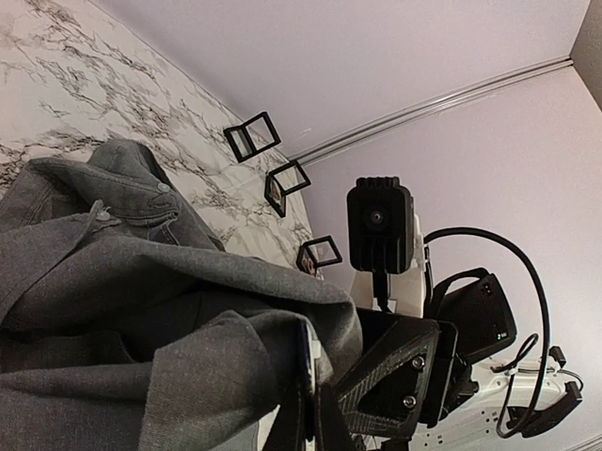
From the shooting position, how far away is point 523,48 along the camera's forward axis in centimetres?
61.8

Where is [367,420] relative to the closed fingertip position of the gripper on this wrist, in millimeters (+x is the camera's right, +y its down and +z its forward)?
(25, 27, 24)

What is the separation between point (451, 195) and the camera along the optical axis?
0.75m

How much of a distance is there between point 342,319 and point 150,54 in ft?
1.59

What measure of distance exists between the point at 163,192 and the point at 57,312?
0.12m

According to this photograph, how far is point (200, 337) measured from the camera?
0.09 m

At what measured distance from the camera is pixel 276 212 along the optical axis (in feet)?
2.13

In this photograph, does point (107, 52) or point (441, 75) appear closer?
point (107, 52)

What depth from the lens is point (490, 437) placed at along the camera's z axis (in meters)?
0.37

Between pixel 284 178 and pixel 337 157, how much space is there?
20.4cm

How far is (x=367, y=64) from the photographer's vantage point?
0.61 meters

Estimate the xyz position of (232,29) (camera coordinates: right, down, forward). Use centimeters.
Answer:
(-12.5, -34.0, 45.0)

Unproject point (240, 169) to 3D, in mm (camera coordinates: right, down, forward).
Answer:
(-122, -114, 566)

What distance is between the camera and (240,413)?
8.1 centimetres

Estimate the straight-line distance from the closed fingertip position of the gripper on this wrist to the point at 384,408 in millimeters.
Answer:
68

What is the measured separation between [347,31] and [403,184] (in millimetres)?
425

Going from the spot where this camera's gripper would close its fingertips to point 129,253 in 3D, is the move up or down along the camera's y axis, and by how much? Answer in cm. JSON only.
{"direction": "up", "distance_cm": 4.3}

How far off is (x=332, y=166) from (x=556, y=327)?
0.74 metres

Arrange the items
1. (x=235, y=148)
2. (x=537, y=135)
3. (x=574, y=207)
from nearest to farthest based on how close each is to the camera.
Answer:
(x=235, y=148)
(x=574, y=207)
(x=537, y=135)

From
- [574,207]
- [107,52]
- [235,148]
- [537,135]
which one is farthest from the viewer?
[537,135]

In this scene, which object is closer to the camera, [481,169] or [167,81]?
[167,81]

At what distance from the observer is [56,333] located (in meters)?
0.14

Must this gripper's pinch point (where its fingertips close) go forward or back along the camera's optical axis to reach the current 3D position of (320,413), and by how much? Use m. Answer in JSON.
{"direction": "back", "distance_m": 0.020}

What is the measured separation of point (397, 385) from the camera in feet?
0.46

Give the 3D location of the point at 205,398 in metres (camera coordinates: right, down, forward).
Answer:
(-0.028, 0.047, 0.078)

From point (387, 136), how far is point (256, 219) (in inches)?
19.49

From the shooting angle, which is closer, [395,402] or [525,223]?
[395,402]
